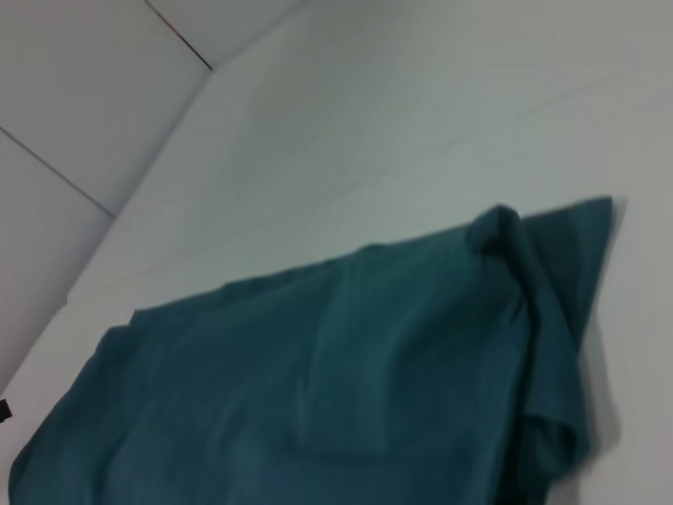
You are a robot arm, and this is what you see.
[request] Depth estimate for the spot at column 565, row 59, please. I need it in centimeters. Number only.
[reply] 47.6
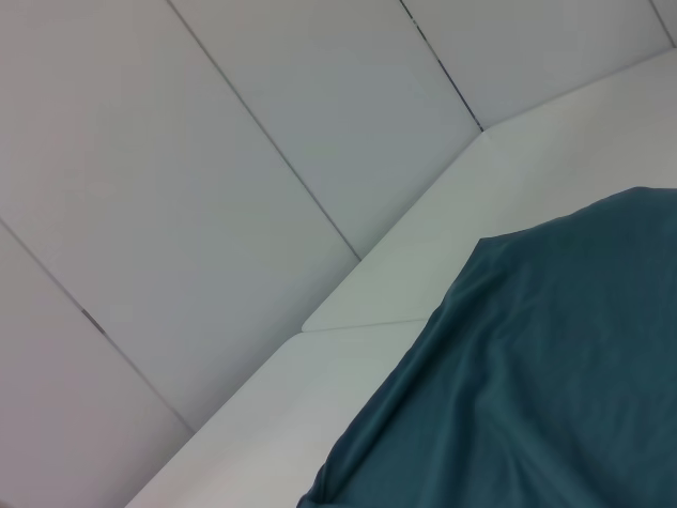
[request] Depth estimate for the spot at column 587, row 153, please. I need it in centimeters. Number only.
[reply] 85.5
